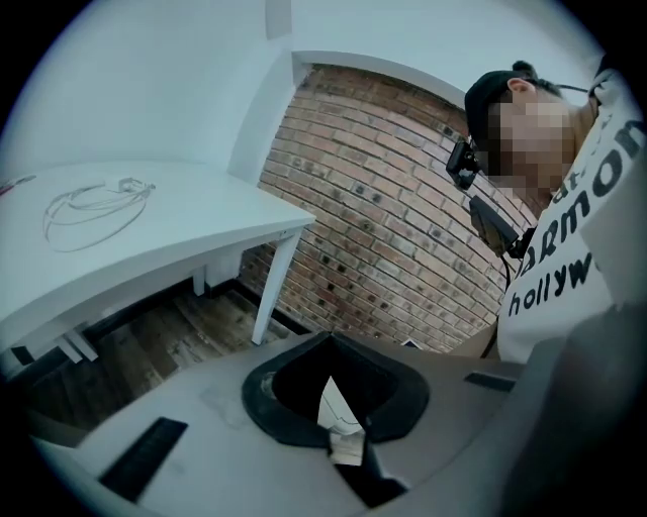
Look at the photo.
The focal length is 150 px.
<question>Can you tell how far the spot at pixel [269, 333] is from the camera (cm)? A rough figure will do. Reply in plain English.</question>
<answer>The spot at pixel [269, 333] appears at a camera distance of 85 cm.</answer>
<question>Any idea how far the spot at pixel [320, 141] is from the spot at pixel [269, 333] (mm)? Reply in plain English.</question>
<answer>The 3D distance between the spot at pixel [320, 141] and the spot at pixel [269, 333] comes to 1074 mm.</answer>
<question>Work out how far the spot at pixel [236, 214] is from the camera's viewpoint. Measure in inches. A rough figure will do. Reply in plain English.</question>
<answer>From the lens, the spot at pixel [236, 214] is about 9 in away.</answer>
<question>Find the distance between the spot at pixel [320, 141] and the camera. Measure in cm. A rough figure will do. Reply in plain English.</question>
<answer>Along the camera's viewing axis, the spot at pixel [320, 141] is 58 cm out.</answer>
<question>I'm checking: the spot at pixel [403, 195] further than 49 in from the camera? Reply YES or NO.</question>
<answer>NO</answer>
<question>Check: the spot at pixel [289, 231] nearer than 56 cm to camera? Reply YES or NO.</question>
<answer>YES</answer>
